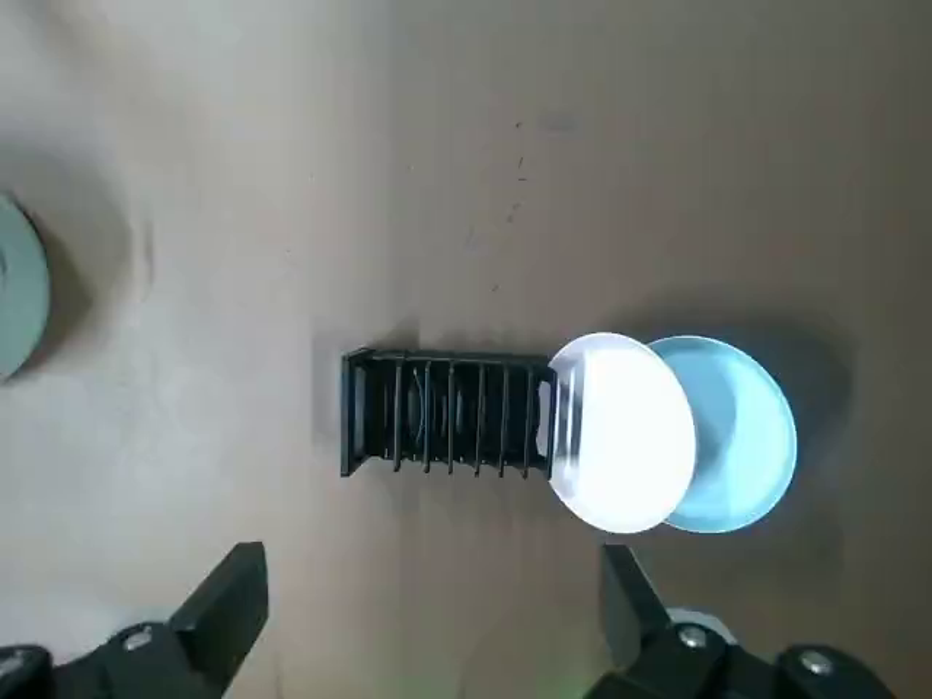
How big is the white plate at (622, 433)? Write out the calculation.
Physical span ~ 17.9 cm
Edge pixels: (623, 337), (623, 532)
Span in pixels = 532 - 337 = 195 px
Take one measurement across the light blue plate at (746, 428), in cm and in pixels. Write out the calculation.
Physical span ~ 17.2 cm
Edge pixels: (718, 341), (737, 529)
Span in pixels = sqrt((737 - 718)**2 + (529 - 341)**2) = 189 px
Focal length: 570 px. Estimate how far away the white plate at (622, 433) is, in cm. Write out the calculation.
Depth = focal length * physical span / span in pixels = 570 * 17.9 / 195 = 52.3 cm
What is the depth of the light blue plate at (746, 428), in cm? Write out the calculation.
Depth = focal length * physical span / span in pixels = 570 * 17.2 / 189 = 51.9 cm
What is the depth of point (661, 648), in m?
0.09
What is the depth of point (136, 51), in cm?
59.5
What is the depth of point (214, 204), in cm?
60.8
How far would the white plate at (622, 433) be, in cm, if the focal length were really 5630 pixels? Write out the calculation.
Depth = focal length * physical span / span in pixels = 5630 * 17.9 / 195 = 516.8 cm
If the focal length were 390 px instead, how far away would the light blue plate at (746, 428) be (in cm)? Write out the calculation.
Depth = focal length * physical span / span in pixels = 390 * 17.2 / 189 = 35.5 cm
